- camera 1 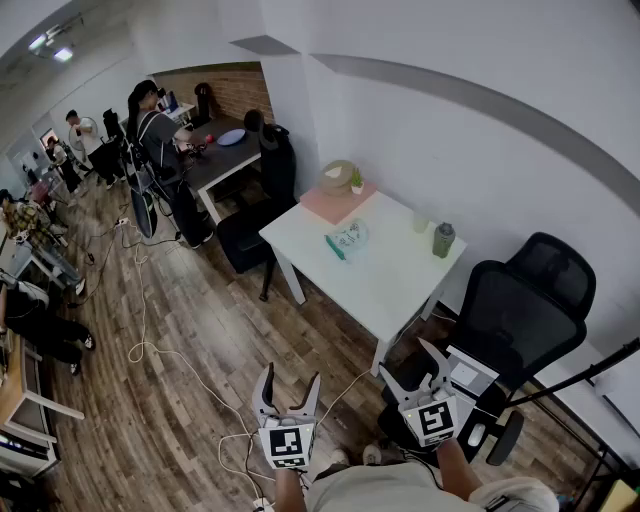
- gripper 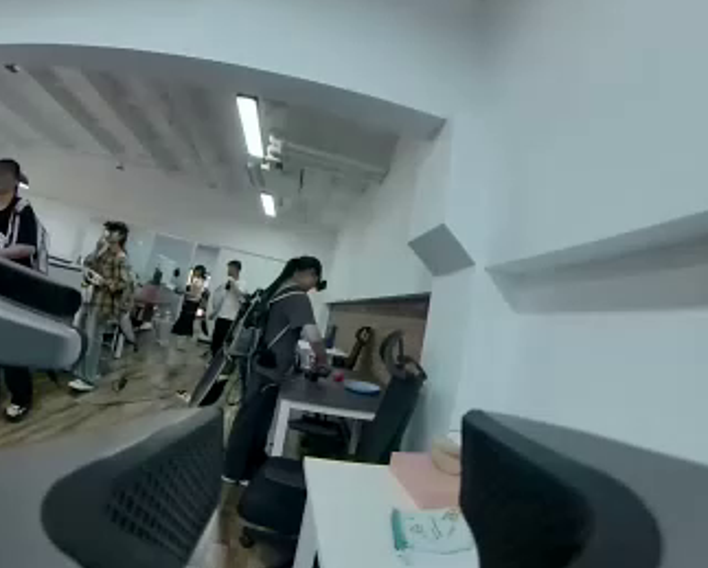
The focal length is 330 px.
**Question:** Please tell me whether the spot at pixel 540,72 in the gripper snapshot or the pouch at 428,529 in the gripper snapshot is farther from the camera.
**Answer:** the spot at pixel 540,72 in the gripper snapshot

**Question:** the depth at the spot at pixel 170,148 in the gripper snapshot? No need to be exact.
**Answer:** 14 feet

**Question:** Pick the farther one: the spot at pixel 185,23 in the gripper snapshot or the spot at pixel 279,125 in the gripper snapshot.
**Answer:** the spot at pixel 279,125 in the gripper snapshot

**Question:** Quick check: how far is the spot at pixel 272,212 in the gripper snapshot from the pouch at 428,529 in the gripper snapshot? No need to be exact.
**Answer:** 15 feet

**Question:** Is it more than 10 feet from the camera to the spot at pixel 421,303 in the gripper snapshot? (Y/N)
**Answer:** N

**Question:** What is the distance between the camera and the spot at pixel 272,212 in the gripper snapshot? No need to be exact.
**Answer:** 15 feet

